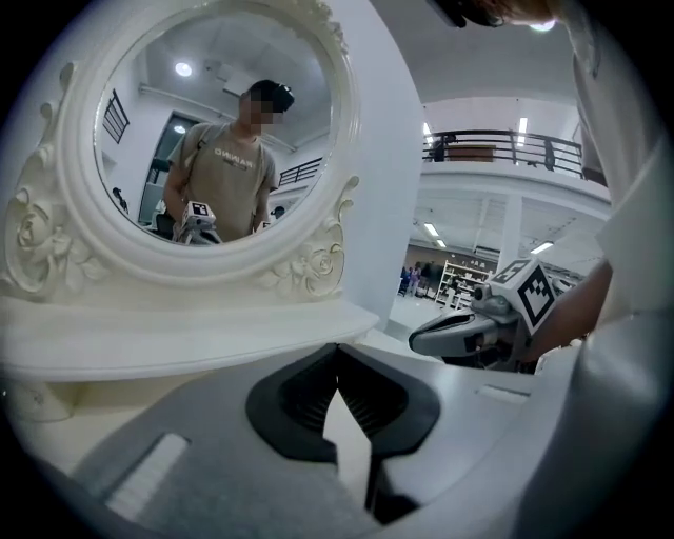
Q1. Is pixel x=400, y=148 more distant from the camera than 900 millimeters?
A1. No

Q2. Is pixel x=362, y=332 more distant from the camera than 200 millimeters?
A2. Yes

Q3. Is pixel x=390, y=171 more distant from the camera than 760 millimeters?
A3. No

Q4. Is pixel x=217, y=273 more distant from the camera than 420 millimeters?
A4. No

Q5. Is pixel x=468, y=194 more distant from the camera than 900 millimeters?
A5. Yes

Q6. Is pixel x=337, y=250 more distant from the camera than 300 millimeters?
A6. Yes

